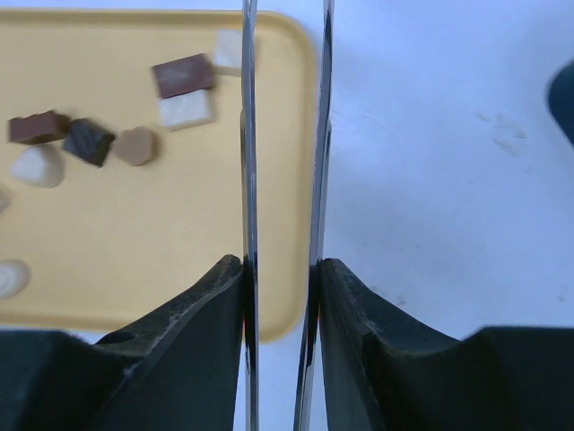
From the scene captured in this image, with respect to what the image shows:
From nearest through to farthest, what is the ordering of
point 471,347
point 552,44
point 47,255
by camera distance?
point 471,347
point 552,44
point 47,255

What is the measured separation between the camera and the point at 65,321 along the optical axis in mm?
291

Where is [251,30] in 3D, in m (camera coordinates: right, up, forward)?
(-0.023, 0.119, 0.251)

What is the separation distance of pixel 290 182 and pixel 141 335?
0.201 meters

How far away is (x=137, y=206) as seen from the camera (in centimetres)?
27.7

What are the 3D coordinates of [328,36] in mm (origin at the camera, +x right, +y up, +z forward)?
(28, 118, 256)

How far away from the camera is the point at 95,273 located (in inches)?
11.26

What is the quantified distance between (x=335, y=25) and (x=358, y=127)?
0.222 feet

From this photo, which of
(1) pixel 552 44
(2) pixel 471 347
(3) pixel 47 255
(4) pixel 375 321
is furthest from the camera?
(3) pixel 47 255

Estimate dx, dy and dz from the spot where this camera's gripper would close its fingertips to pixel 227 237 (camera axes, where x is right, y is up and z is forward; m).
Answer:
(-0.040, 0.003, 0.126)

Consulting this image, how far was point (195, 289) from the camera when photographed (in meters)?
0.106

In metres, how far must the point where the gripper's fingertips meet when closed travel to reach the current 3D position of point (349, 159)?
0.136

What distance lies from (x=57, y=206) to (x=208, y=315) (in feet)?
0.805

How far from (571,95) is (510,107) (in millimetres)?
34

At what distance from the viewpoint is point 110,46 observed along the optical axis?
0.264 metres

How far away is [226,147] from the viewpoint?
0.878 ft

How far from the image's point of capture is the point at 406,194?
0.265 metres

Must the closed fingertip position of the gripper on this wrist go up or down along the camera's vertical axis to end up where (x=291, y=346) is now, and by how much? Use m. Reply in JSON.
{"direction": "down", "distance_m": 0.077}

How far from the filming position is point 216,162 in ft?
0.884

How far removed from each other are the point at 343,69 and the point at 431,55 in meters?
0.058

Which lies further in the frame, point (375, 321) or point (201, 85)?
point (201, 85)

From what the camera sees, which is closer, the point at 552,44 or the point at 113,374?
the point at 113,374

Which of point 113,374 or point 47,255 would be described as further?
point 47,255

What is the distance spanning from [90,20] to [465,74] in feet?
0.833

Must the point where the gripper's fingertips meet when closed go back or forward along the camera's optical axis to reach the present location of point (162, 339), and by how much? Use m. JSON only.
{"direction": "back", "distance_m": 0.080}

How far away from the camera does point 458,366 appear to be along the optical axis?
0.032 metres

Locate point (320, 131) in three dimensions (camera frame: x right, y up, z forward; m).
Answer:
(0.023, 0.057, 0.266)
